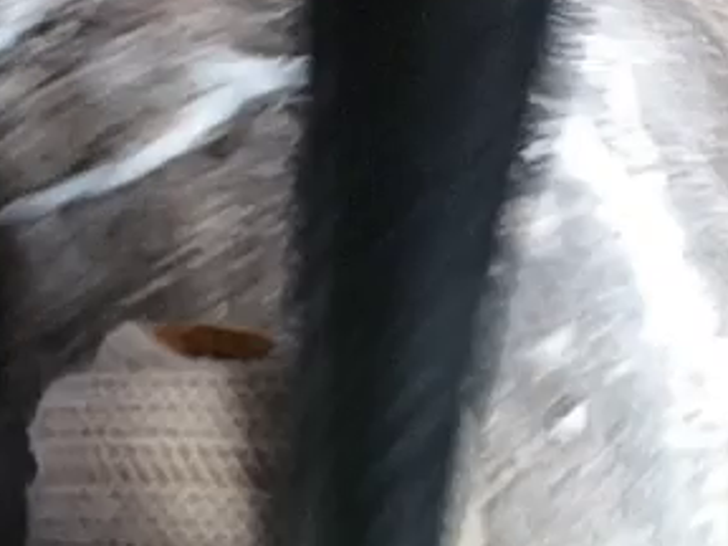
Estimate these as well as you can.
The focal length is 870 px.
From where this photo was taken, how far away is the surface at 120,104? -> Somewhere near 13.5 centimeters.
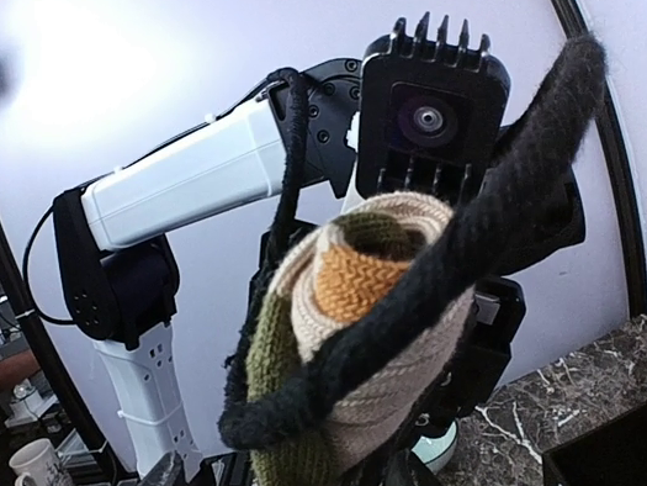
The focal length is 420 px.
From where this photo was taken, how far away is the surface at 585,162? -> Somewhere near 59.2 centimeters.
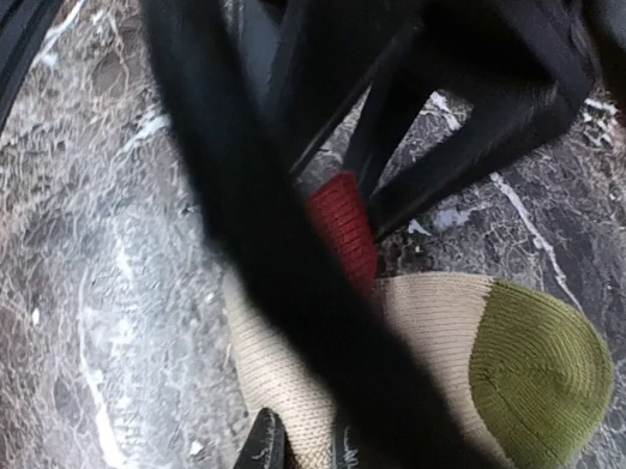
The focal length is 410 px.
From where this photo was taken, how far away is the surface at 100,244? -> Somewhere near 13.3 centimeters.
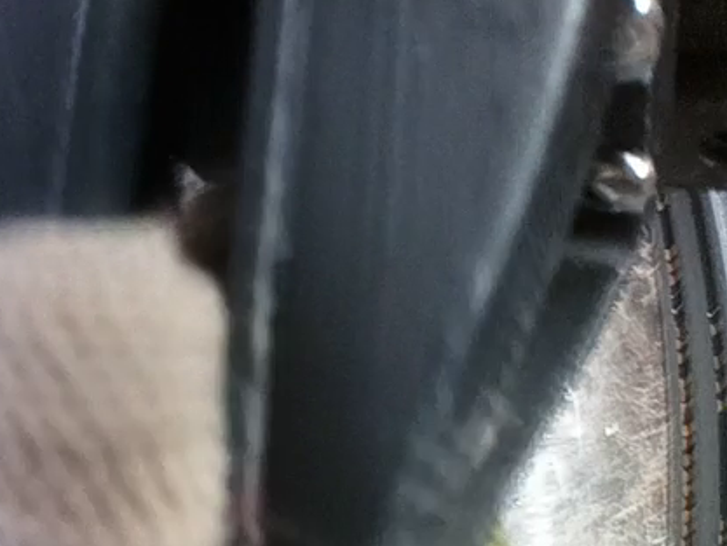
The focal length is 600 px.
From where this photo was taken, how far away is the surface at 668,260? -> Somewhere near 36.2 centimeters.
